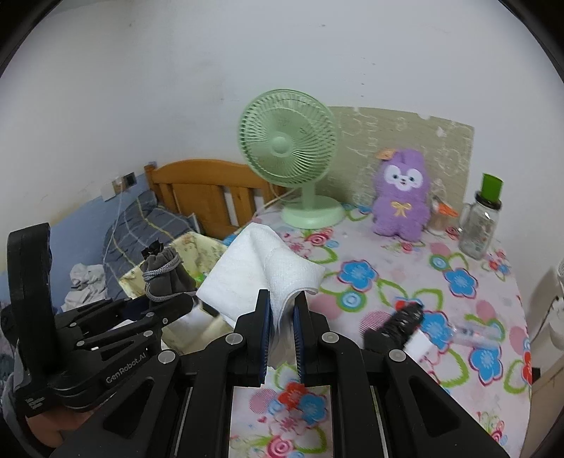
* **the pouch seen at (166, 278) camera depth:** 167 millimeters
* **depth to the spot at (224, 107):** 666 millimeters
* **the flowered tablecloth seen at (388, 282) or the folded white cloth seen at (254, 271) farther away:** the flowered tablecloth
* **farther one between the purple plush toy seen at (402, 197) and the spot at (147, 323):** the purple plush toy seen at (402, 197)
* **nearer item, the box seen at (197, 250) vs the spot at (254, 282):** the spot at (254, 282)
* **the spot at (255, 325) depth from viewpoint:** 89 millimeters
